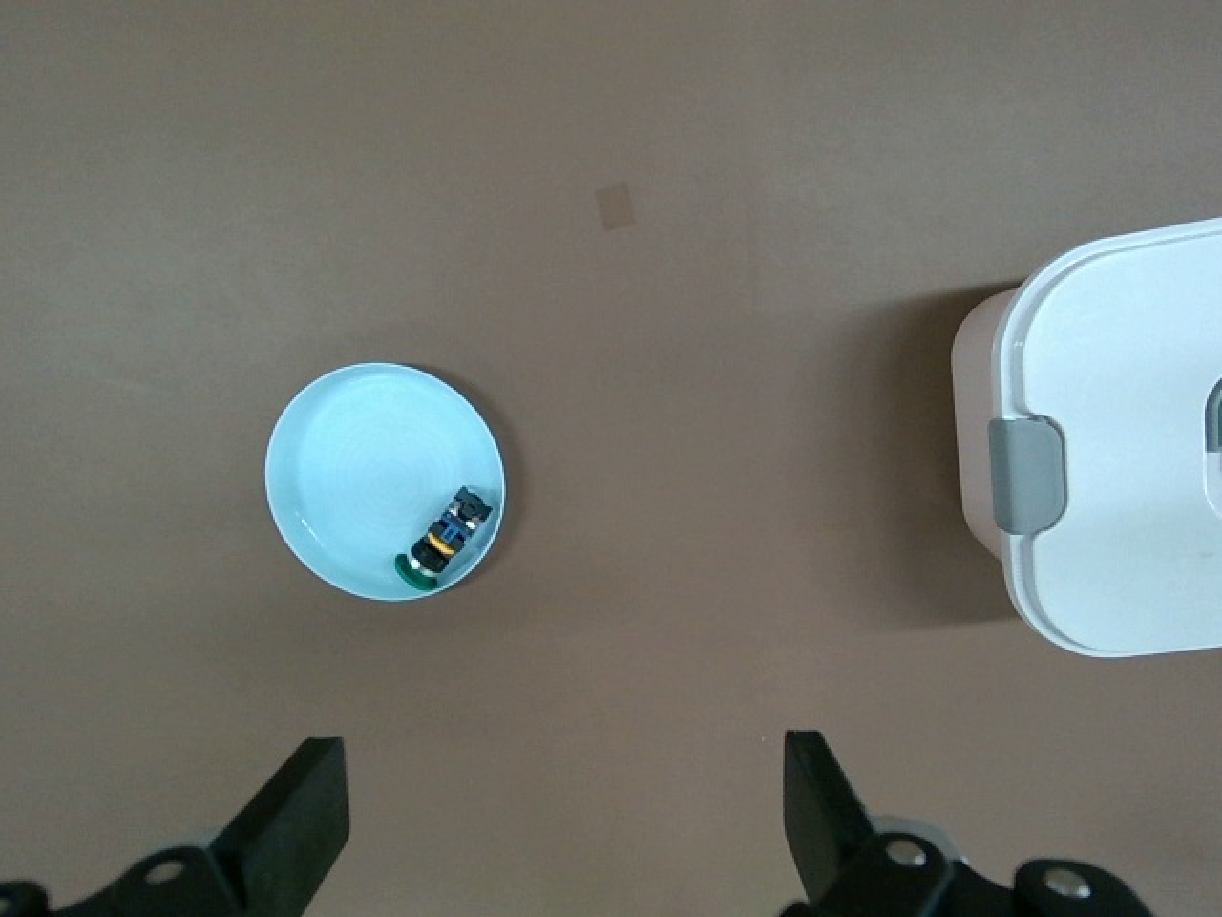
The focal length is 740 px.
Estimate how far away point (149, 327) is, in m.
0.568
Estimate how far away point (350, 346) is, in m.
0.563
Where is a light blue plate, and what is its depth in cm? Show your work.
Pixel: (375, 444)
Endpoints: (266, 482), (505, 482)
Apparent size = 505 - 266 = 239 px
Real size: about 18.6 cm
Depth = focal length * real size / apparent size = 740 * 18.6 / 239 = 57.6 cm
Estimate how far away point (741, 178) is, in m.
0.526
